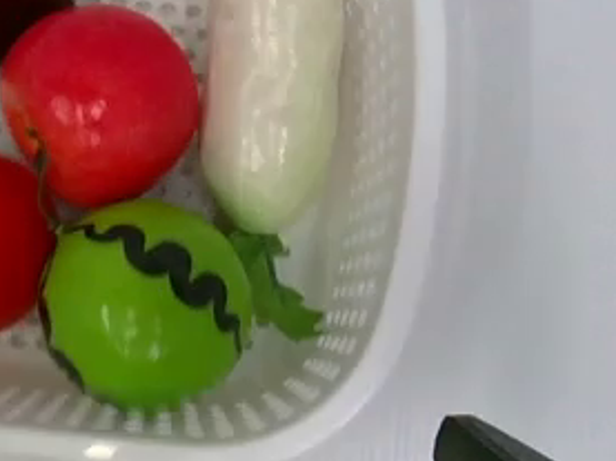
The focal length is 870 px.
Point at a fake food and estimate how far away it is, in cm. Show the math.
Pixel: (98, 101)
Endpoints: (46, 16), (156, 181)
Span in the image = √((156 − 46)² + (181 − 16)²) = 198 px
Physical span ≈ 7.6 cm
Distance = focal length × physical span ÷ span in the image = 870 × 7.6 ÷ 198 = 33.4 cm
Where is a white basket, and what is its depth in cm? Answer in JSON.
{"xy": [410, 41], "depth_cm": 32.0}
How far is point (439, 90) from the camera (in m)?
0.313
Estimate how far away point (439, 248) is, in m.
0.393
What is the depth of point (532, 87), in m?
0.398
